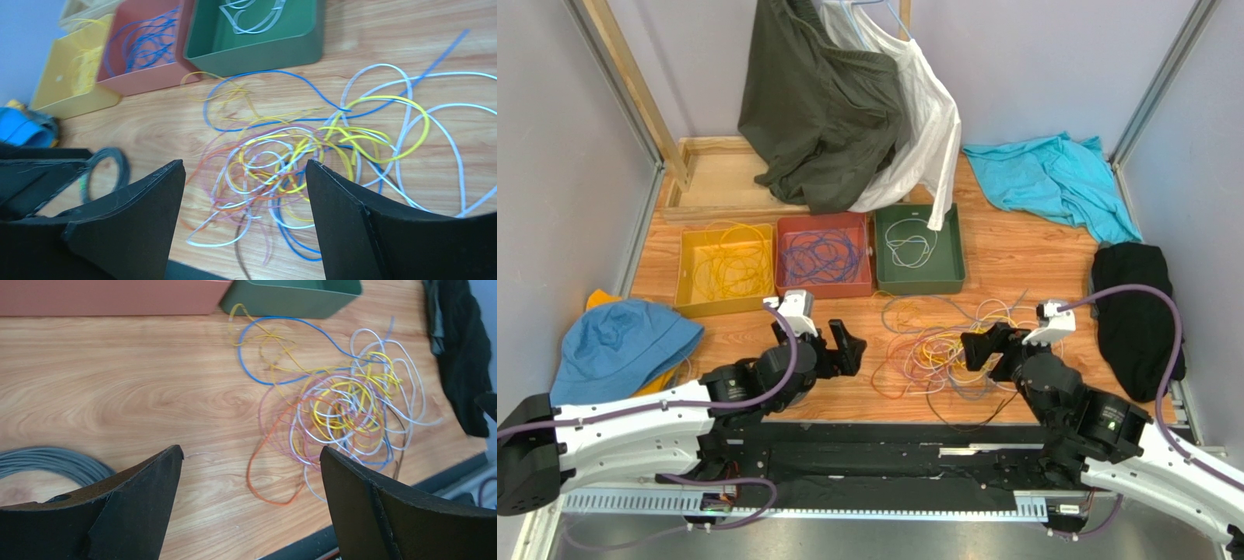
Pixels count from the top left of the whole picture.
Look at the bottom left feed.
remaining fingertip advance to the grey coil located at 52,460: 1.4 cm
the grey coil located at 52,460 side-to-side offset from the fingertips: left: 14.8 cm
